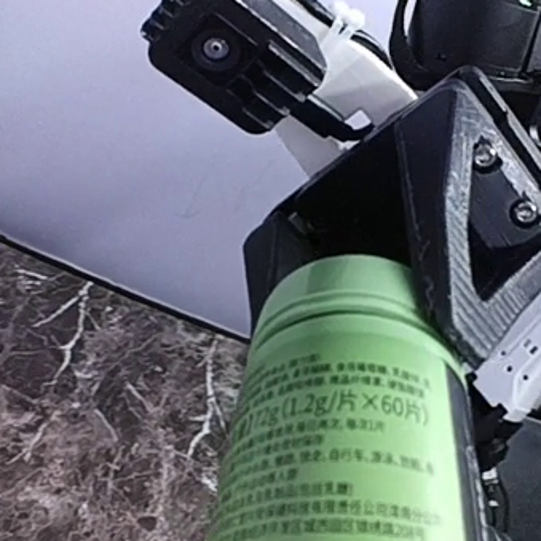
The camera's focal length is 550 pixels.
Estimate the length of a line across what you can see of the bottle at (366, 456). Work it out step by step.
Actual span ≈ 4.2 cm
Edges: (227, 456), (474, 456)
Span in pixels = 474 - 227 = 247 px
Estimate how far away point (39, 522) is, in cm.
36.6
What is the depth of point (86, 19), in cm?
55.8
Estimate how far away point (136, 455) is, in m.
0.47
